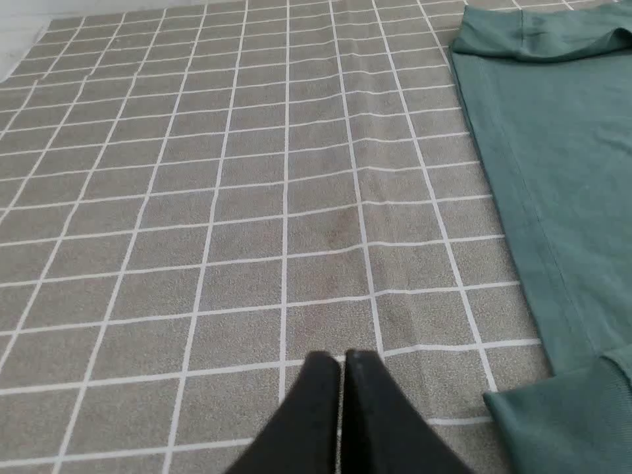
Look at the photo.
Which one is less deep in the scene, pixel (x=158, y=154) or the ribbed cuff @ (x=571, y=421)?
the ribbed cuff @ (x=571, y=421)

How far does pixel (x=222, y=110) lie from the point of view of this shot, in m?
0.502 meters

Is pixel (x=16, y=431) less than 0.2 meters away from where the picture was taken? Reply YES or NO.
NO

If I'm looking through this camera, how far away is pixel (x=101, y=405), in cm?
28.0 centimeters

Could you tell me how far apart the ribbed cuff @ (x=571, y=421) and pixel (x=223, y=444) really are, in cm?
14.5 centimeters

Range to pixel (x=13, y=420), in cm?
27.9 centimeters

